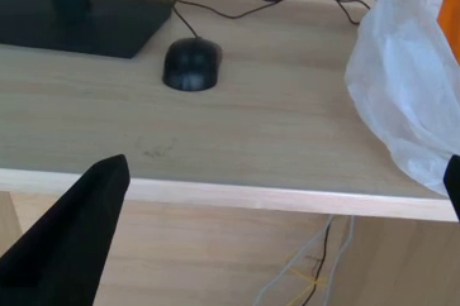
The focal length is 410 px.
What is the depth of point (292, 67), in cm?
43.0
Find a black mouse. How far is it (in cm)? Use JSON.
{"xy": [193, 63], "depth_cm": 36.9}
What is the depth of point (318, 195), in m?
0.279
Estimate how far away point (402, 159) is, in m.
0.283
